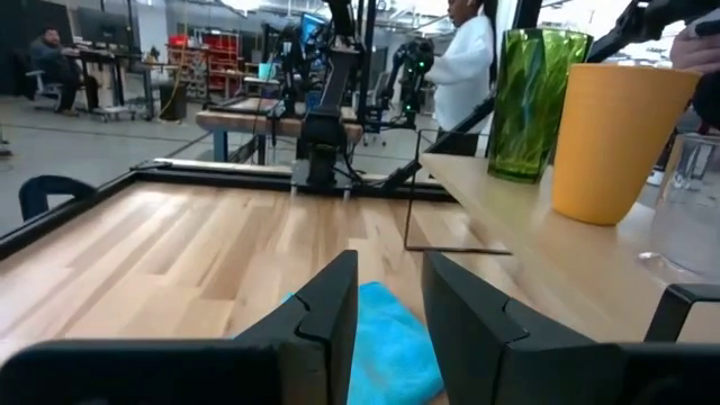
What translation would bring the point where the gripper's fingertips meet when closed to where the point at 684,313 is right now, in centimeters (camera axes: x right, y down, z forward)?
(11.2, 2.2, 2.8)

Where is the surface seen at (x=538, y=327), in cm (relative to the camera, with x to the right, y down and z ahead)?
(3.0, 2.1, 6.3)

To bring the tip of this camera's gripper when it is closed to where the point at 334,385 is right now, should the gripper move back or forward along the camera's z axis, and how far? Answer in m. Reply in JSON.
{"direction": "back", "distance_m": 0.043}

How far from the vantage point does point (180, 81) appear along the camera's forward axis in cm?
452.4

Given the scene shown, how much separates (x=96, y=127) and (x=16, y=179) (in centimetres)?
195.3

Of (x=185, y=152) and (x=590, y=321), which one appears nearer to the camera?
(x=590, y=321)

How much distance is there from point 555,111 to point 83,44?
18.017ft

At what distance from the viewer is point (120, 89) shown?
4474mm

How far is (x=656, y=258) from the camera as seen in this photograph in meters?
0.254

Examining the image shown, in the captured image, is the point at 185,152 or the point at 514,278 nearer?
the point at 514,278

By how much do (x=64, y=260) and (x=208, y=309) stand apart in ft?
0.687

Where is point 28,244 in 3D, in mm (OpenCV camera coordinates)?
(-423, 50, 456)

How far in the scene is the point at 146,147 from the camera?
12.362 feet

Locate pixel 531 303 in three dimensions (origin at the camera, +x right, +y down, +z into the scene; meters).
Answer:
(0.210, 0.121, 0.450)

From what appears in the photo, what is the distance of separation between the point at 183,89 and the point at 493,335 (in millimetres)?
5273

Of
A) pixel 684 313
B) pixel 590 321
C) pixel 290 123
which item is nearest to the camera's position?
pixel 684 313

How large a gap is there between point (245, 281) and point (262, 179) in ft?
1.192

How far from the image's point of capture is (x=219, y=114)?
1.727 m

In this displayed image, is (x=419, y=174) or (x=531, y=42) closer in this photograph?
(x=531, y=42)

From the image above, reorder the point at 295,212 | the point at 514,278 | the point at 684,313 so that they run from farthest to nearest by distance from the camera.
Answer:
the point at 295,212 > the point at 514,278 > the point at 684,313

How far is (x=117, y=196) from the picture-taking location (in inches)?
25.02

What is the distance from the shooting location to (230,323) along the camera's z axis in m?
0.363

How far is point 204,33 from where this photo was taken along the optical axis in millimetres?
4394

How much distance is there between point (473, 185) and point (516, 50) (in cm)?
15.2

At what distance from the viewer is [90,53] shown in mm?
4263

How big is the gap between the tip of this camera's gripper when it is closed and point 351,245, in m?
0.446

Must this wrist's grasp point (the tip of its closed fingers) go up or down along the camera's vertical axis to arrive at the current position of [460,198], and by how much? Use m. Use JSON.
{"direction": "up", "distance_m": 0.026}
